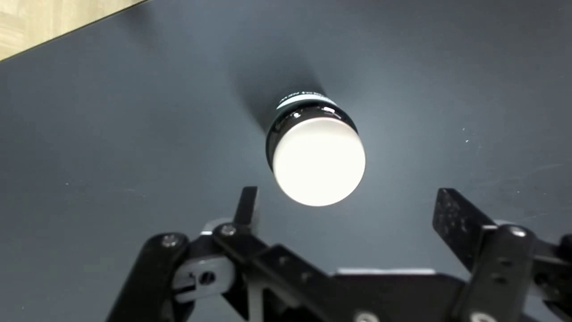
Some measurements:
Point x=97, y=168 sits 30.4 cm from the camera.
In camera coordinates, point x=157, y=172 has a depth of 30.9 cm.
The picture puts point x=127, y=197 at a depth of 31.5 cm.
